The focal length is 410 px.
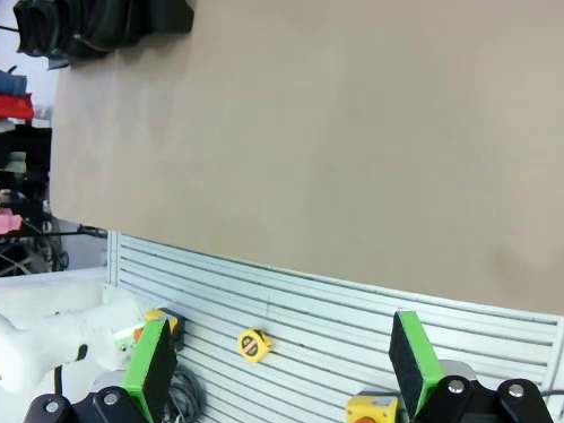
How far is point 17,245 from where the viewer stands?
300.9 centimetres

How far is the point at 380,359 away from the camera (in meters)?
0.60

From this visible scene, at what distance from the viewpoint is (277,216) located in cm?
53.3

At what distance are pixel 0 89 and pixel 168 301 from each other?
1.31 meters

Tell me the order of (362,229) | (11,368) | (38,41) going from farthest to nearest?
(38,41)
(11,368)
(362,229)

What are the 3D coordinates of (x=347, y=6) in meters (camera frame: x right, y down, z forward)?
(0.082, -0.255, 0.461)

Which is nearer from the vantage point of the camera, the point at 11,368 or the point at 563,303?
the point at 563,303

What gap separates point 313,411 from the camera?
2.196 ft

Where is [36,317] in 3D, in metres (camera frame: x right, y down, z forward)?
(-1.204, 0.524, 1.716)

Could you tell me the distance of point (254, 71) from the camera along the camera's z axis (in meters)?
0.55

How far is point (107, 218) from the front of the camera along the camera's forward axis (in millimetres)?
762

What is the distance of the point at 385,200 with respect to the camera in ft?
1.47

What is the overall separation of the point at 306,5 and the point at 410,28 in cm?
15.1

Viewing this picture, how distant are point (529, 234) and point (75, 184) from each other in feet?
2.85

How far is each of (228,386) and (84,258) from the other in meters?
2.32

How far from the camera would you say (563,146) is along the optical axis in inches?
13.18

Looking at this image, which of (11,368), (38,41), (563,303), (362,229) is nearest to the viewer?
(563,303)

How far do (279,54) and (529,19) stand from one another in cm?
32.0

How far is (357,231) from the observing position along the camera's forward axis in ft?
1.54

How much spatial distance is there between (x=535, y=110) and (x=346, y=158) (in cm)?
22.3

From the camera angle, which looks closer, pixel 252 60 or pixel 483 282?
pixel 483 282

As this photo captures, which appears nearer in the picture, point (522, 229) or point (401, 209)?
point (522, 229)

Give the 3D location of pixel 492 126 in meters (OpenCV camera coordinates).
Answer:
(0.217, -0.087, 0.377)
